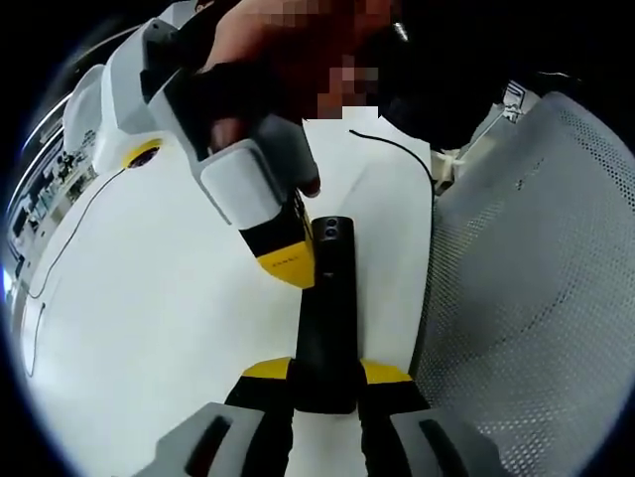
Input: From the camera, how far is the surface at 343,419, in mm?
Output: 100
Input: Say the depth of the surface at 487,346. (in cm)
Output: 9.0
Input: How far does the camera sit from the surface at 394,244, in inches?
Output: 7.2
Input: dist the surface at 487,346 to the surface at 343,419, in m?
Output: 0.099
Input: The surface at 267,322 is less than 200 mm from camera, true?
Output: Yes
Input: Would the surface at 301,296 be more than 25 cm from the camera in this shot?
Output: No
